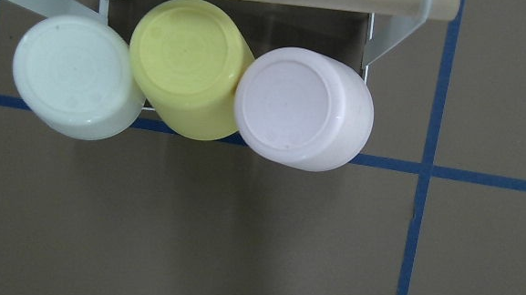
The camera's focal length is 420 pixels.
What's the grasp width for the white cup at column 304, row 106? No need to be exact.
About 2 inches.
